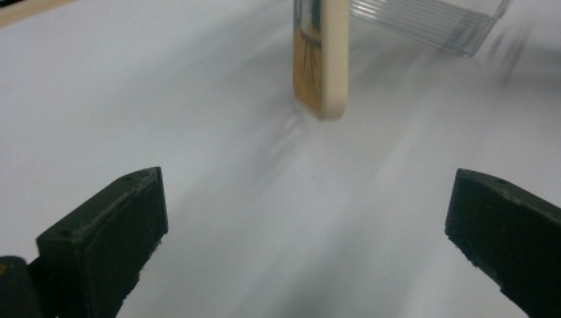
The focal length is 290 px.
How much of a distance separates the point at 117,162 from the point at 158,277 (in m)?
0.08

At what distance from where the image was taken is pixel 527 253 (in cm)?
6.7

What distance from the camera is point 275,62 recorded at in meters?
0.25

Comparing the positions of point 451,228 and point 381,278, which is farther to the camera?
point 381,278

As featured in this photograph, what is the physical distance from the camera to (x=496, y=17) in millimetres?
312

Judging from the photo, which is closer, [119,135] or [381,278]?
[381,278]

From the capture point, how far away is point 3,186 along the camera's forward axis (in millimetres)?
173

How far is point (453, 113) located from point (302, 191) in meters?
0.14

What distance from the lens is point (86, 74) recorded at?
0.776 feet

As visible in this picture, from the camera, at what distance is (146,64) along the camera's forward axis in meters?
0.25

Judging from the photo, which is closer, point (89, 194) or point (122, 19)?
point (89, 194)

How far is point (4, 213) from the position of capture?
0.16 metres

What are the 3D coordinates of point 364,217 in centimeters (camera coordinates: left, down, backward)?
(-4.9, 3.4, -16.7)

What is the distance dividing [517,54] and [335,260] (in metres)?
0.28

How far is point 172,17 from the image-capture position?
0.967 feet

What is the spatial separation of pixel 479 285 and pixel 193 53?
10.47 inches

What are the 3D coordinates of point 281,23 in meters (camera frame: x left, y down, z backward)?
(-0.001, -0.139, -0.293)
